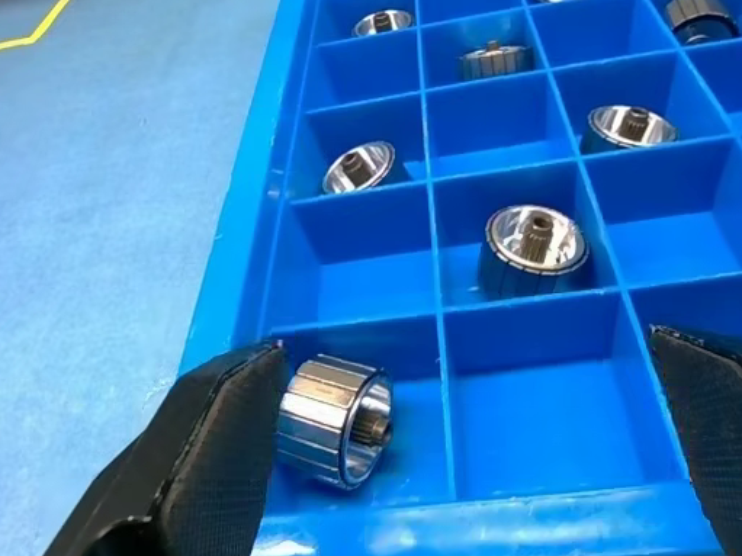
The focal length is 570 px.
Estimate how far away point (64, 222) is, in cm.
29.8
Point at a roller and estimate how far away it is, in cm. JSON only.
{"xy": [331, 420], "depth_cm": 15.0}
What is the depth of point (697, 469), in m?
0.090
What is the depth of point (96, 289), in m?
0.258
